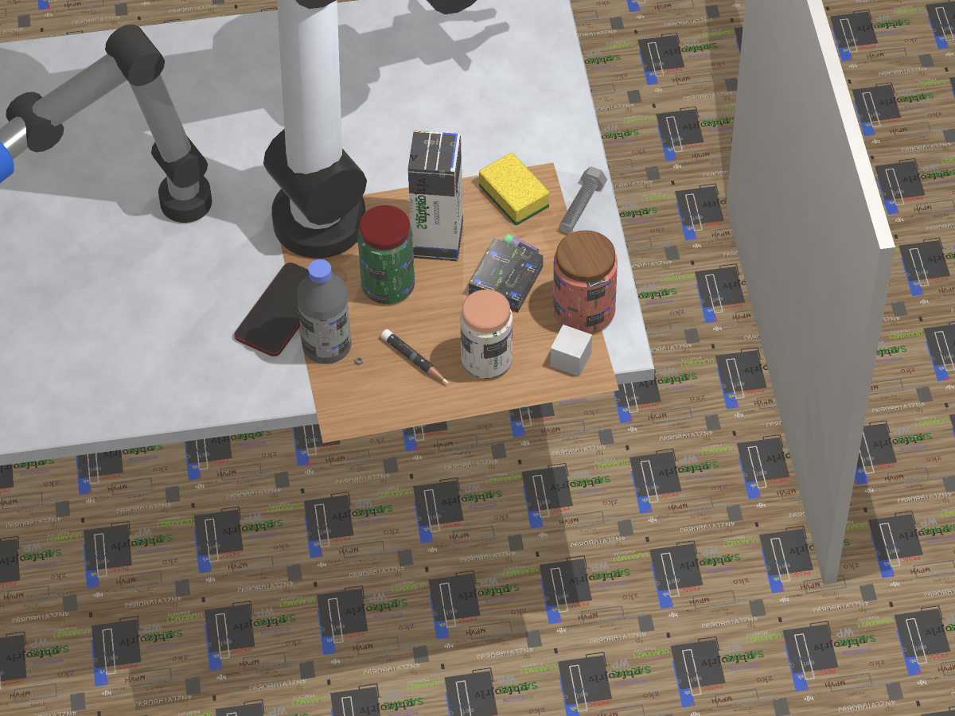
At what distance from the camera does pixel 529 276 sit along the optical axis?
3917 millimetres

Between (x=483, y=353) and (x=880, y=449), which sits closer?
(x=483, y=353)

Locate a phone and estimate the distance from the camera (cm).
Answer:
(274, 313), 391.0 cm

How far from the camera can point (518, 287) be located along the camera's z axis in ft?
12.81

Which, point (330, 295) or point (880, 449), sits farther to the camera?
point (880, 449)

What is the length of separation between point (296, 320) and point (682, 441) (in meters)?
0.88

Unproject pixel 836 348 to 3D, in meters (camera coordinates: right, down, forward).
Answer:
(0.511, -0.014, 4.057)

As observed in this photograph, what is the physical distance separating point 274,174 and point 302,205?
72 millimetres

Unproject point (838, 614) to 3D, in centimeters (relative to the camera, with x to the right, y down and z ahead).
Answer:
(55.2, 39.2, 435.8)

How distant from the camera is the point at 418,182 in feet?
12.58

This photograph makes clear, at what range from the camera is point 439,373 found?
3.85 meters

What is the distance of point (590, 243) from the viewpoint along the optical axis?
381.9 cm

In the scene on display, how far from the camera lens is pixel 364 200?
3994mm

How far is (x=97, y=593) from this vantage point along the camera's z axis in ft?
14.42

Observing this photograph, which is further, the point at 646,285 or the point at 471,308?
the point at 646,285

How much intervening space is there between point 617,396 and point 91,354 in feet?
3.40

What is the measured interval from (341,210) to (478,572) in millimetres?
747

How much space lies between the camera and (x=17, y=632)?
4356mm
